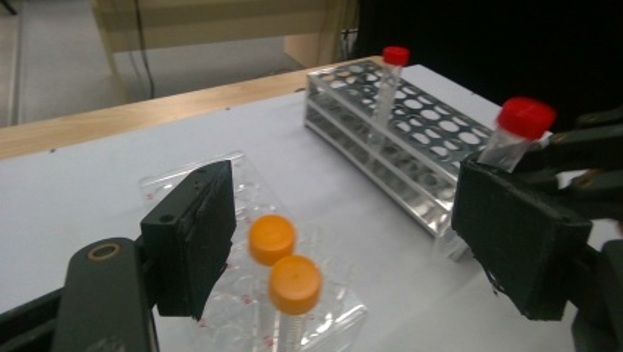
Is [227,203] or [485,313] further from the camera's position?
[485,313]

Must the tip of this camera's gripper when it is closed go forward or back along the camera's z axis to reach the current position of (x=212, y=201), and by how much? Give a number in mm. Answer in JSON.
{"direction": "back", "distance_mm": 31}

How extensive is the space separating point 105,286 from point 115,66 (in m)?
1.665

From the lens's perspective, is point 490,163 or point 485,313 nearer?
point 490,163

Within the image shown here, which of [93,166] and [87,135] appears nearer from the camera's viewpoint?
[93,166]

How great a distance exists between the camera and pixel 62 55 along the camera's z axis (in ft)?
6.753

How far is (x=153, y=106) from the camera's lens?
456mm

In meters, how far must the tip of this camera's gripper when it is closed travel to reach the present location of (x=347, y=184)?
0.235

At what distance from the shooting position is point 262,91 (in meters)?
0.521

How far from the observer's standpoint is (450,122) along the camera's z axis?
0.319m

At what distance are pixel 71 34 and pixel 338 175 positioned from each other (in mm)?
2862

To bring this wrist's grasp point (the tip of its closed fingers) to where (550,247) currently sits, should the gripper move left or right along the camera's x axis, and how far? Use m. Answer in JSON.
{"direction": "right", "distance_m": 0.039}

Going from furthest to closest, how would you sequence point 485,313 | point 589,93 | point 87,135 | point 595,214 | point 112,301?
point 589,93
point 87,135
point 485,313
point 595,214
point 112,301

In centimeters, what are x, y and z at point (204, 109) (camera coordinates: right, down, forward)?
(-15.5, -9.8, 46.5)

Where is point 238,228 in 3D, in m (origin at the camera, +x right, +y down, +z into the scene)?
(-0.046, 0.033, 0.202)

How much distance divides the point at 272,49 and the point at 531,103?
99.83 inches

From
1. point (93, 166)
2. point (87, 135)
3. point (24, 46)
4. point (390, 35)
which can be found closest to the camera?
point (93, 166)

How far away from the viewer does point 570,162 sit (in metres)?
0.171

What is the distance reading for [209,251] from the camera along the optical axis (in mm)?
79

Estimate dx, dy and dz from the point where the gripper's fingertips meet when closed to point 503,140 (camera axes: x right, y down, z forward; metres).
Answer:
(0.079, -0.019, 0.035)

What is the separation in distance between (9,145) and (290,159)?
0.324m

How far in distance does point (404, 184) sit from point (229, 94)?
323 millimetres

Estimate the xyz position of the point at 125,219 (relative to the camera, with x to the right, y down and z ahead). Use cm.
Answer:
(-16.5, 3.8, 28.1)

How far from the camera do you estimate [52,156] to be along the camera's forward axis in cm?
33.0

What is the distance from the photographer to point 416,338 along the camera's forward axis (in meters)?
0.230

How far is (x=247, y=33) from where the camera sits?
157.4 centimetres

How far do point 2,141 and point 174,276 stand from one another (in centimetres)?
45.1
